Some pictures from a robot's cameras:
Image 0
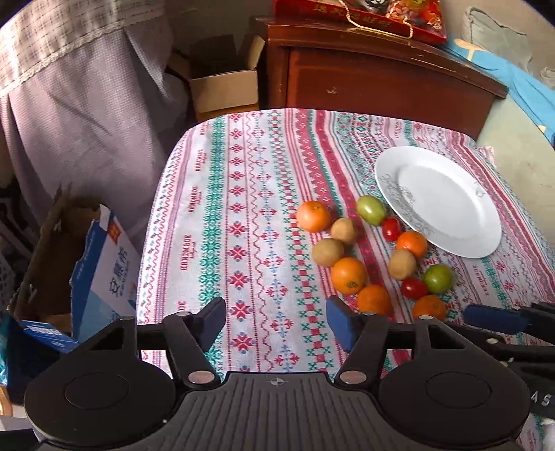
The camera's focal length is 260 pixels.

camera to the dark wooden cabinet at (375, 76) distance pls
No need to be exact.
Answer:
Around 313 millimeters.
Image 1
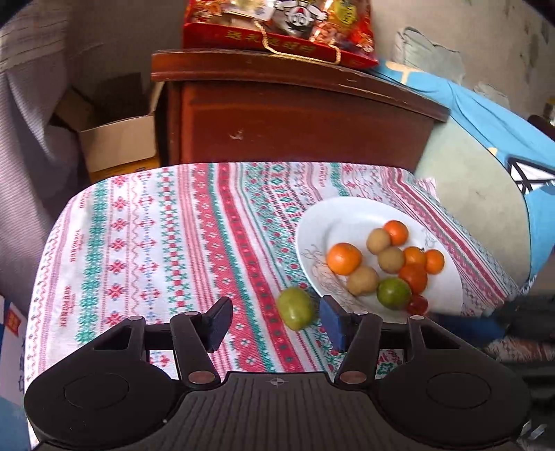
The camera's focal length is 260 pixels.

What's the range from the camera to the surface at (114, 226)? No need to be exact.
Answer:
Somewhere near 237 millimeters.
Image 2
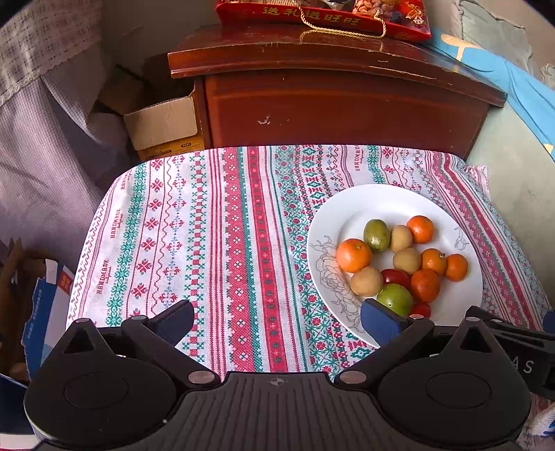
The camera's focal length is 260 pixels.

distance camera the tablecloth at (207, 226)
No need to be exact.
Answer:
Its depth is about 276 millimeters.
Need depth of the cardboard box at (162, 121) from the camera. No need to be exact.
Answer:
It's roughly 364 millimeters from the lens.
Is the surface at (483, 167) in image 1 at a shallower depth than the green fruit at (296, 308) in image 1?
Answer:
no
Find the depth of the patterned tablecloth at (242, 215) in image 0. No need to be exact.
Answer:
266 millimeters from the camera.
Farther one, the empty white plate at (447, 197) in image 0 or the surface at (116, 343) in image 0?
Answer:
The farther one is the empty white plate at (447, 197) in image 0.
